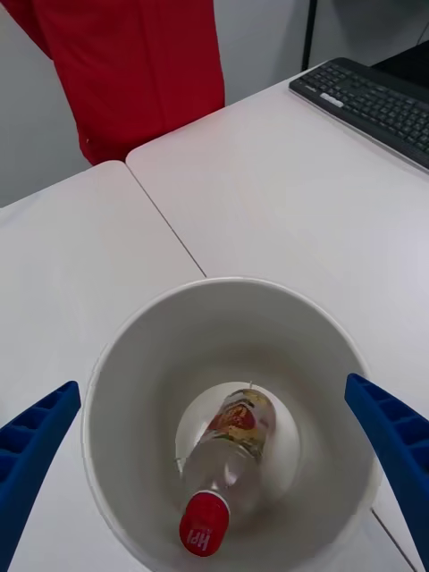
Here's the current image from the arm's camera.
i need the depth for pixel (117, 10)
58.6cm.
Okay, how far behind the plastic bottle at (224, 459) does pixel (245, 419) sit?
5.5cm.
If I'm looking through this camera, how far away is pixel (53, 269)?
59.5cm.
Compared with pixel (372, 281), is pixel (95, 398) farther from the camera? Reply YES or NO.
NO.
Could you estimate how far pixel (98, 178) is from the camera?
70.1cm.
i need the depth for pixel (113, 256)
60.0cm.
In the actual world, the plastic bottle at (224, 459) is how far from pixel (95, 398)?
11.3cm.
